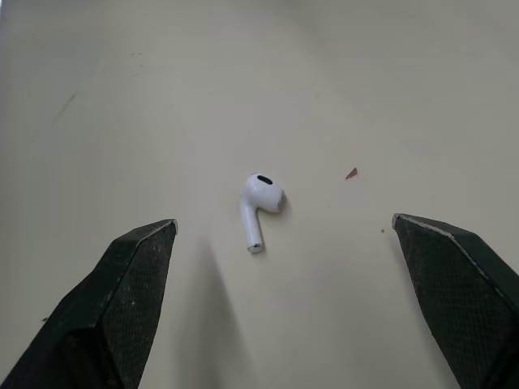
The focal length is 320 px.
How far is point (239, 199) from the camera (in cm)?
13.5
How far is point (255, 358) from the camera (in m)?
0.106
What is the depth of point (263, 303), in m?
0.114
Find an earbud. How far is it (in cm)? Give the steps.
Position in the image: (260, 192)
Edge pixels: (246, 239), (269, 178)
Size in the image = √((269 - 246)² + (239 - 178)²) = 65 px
Physical size ≈ 2.7 cm
Depth = focal length × physical size / size in the image = 320 × 2.7 / 65 = 13.3 cm
